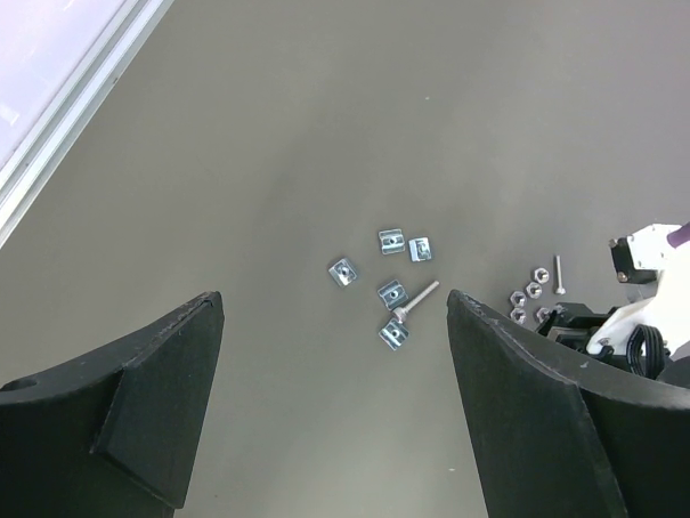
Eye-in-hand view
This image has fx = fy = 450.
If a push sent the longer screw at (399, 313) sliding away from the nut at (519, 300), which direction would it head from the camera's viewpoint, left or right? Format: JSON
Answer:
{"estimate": "left"}
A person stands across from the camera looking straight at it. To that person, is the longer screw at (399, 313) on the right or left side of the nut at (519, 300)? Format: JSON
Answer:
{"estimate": "right"}
